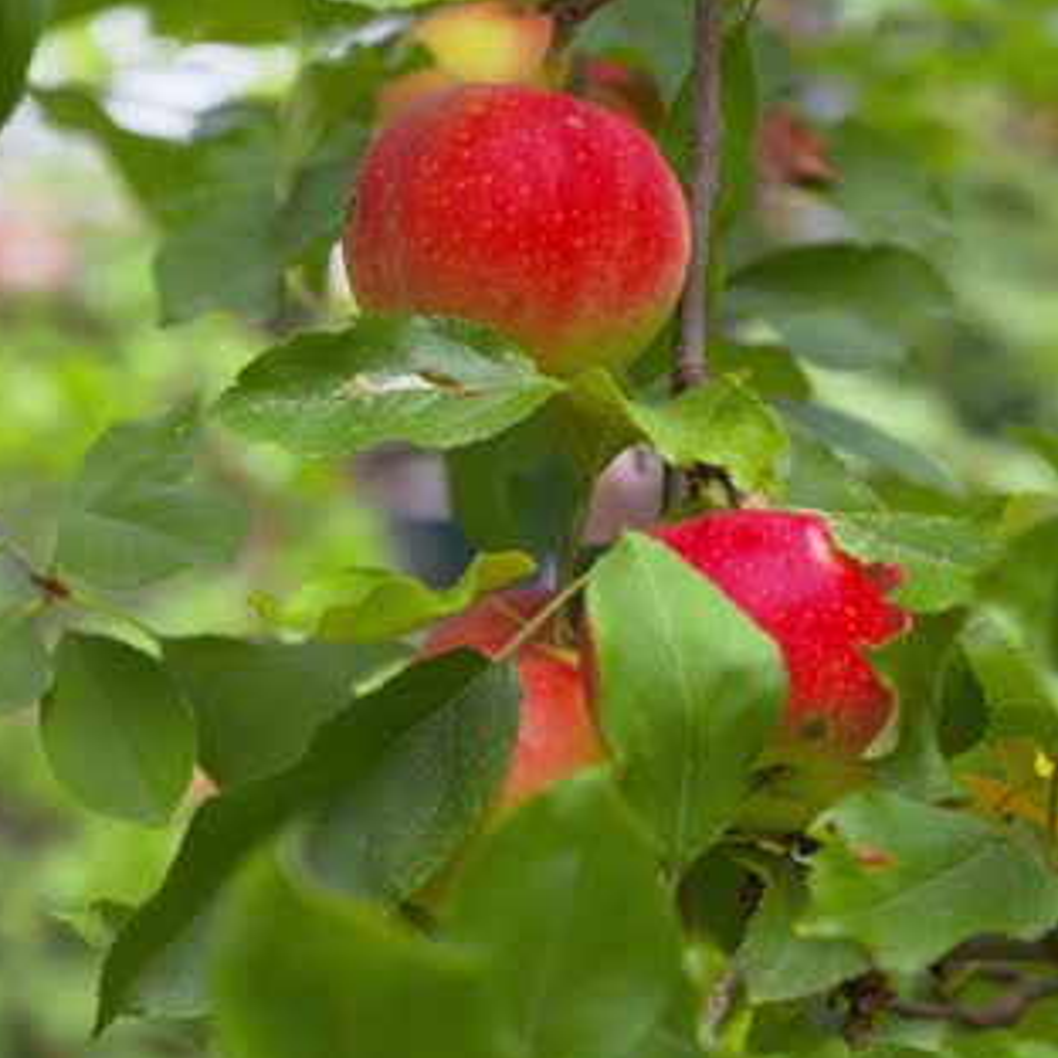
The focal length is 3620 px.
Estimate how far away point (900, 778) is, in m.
0.646
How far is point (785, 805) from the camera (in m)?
0.670
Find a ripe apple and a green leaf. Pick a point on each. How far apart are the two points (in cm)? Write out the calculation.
Ripe apple: at (520, 225), depth ≈ 71.1 cm
Green leaf: at (347, 778), depth ≈ 67.4 cm
Difference in the image plane ≈ 11.1 cm
Depth difference = 71.1 - 67.4 = 3.7 cm
Distance = √(difference in the image plane² + depth difference²) = √(11.1² + 3.7²) = 11.7 cm
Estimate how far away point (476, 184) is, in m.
0.711
